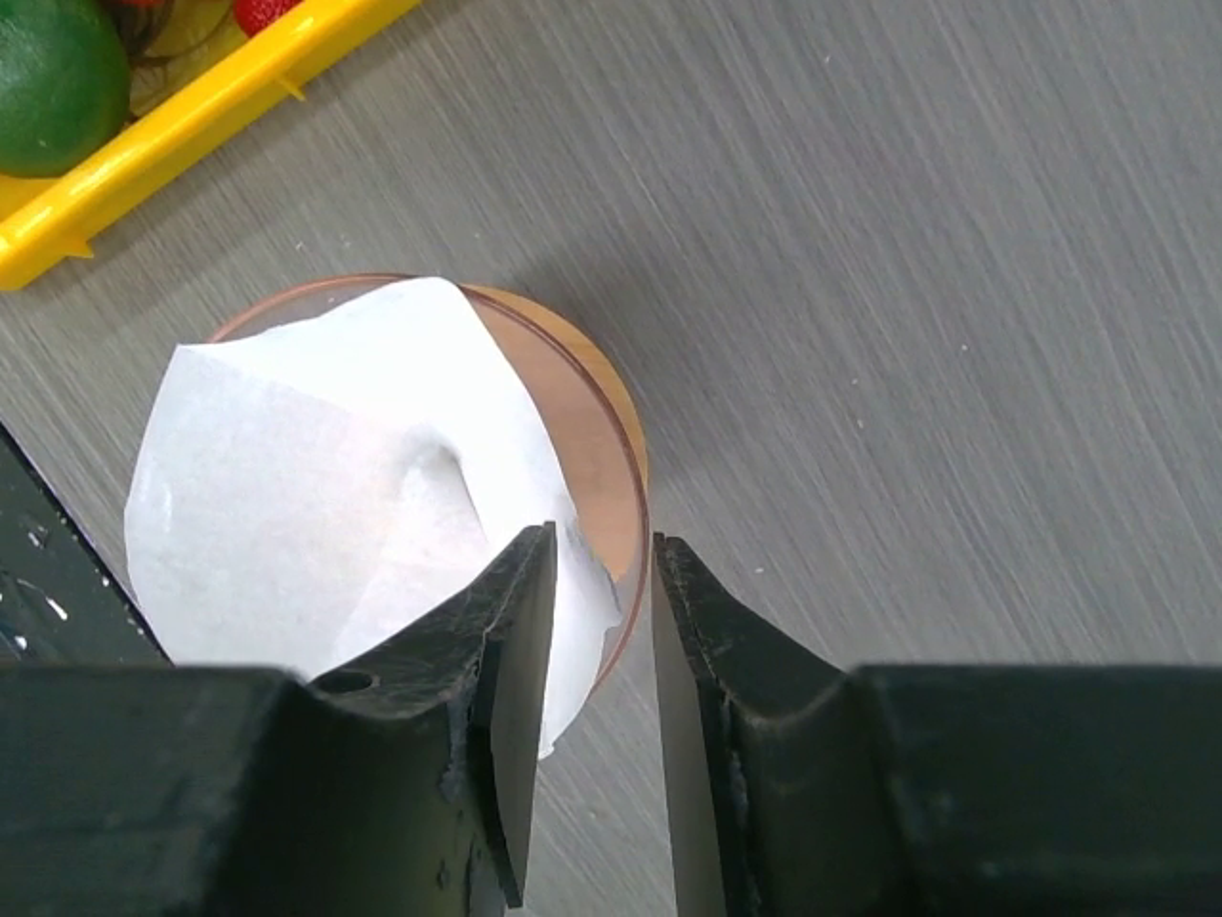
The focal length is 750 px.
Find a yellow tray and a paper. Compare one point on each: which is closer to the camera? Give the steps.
Yellow tray: pixel (52, 218), depth ≈ 29.1 cm
Paper: pixel (340, 463), depth ≈ 15.0 cm
Comparison: 15.0 < 29.1
Answer: paper
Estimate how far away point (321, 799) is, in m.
0.040
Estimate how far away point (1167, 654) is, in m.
0.408
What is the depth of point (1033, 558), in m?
0.396
